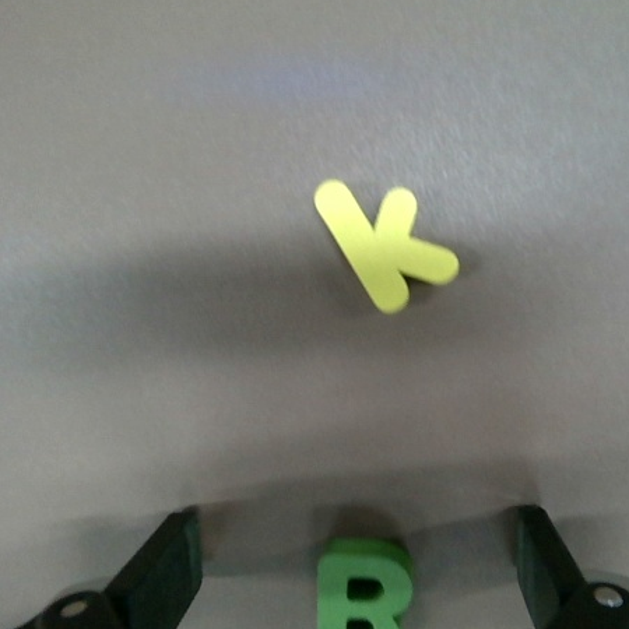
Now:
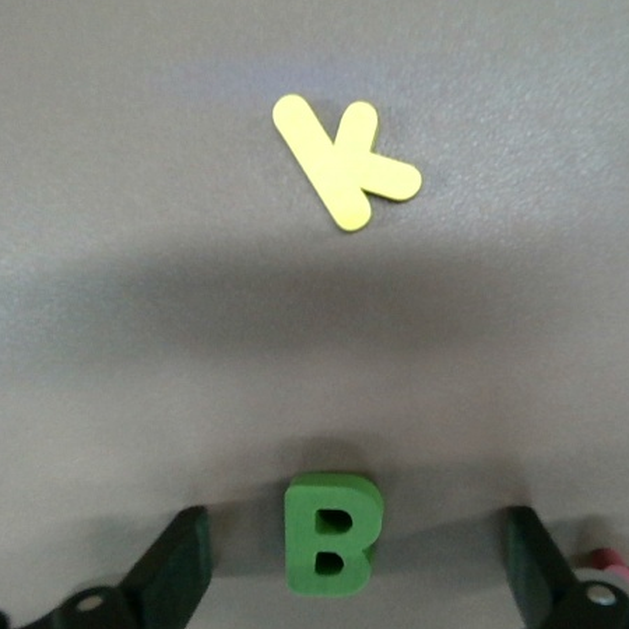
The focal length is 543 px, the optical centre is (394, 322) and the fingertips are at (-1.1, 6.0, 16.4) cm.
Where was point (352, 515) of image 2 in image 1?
[384, 583]
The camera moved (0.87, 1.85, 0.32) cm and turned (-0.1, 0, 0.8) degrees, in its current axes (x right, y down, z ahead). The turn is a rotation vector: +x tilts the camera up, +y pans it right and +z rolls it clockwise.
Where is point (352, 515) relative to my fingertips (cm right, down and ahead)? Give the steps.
Same point in image 1: (384, 583)
Lens distortion: small
Corrected for the turn = (384, 583) rotated by (0.1, 0, -0.8) degrees = (388, 582)
Shift in y = 582 − 515 = 67 px
Pixels from centre = 582 − 322 = 260 px
Depth = (focal length × move down − pixels from centre × move ahead) ÷ shift = (543 × 1.85 − 260 × 0.32) ÷ 67 = (1004.55 − 83.2) ÷ 67 = 921.35 ÷ 67 = 13.8 cm
Right of the camera = (x − centre x) × depth ÷ focal length = (352 − 394) × 13.8 ÷ 543 = -1.1 cm
Down from the camera = (y − centre y) × depth ÷ focal length = (515 − 322) × 13.8 ÷ 543 = 4.9 cm
Offset = (right, down, depth) − fingertips = (-1.1, 4.9, 13.8) − (-1.1, 6.0, 16.4) = (0.0, -1.1, -2.6) cm
Would closing now pinch that exact spot? maybe
